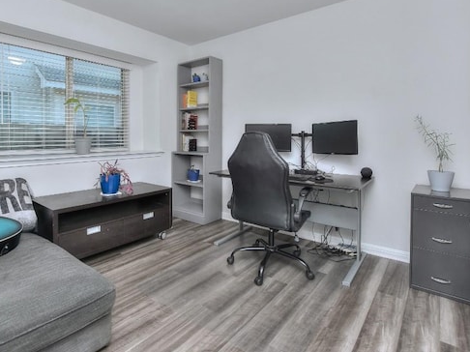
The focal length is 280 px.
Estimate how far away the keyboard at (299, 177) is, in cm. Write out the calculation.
Opposite edges: (288, 175), (312, 178)
True size ≈ 21.6 cm
Apparent size = sqrt((312 - 288)^2 + (178 - 175)^2) = 24 px
Depth = focal length * true size / apparent size = 280 * 21.6 / 24 = 252.0 cm
